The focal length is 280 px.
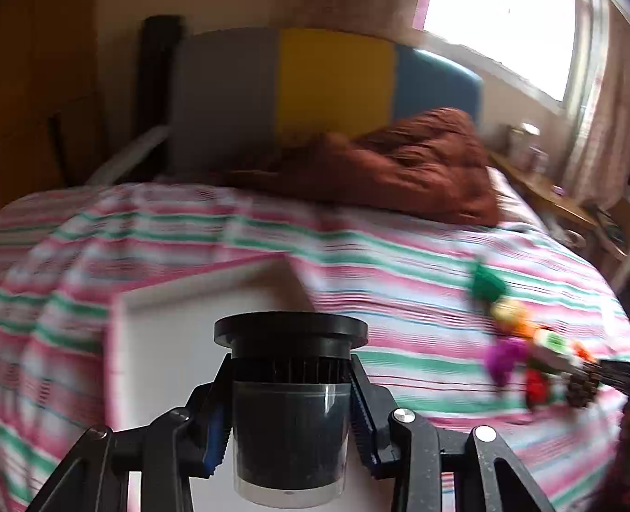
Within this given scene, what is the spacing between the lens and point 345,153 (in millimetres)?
393

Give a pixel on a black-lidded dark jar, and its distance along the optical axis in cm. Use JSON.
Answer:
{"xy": [290, 429], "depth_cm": 7.3}

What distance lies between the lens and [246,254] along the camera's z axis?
0.34 meters

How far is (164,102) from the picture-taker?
0.84 m

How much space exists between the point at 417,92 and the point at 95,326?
1064mm

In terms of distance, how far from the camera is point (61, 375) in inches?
6.89

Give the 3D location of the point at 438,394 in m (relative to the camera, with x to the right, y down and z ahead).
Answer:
(0.119, 0.126, 0.226)

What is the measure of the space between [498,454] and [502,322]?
0.31 meters

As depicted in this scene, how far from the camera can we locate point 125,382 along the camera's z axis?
0.18m

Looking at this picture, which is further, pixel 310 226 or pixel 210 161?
pixel 210 161

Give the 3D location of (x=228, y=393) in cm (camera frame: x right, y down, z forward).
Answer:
(-2.9, 4.7, 8.5)

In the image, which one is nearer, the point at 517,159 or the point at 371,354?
the point at 371,354

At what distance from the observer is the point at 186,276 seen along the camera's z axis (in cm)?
26.2

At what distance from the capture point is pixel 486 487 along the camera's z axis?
0.04 meters

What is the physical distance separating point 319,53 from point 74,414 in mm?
1036

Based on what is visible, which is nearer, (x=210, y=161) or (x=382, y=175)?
(x=382, y=175)

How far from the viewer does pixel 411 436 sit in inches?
2.41

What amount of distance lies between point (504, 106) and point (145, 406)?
1683 millimetres
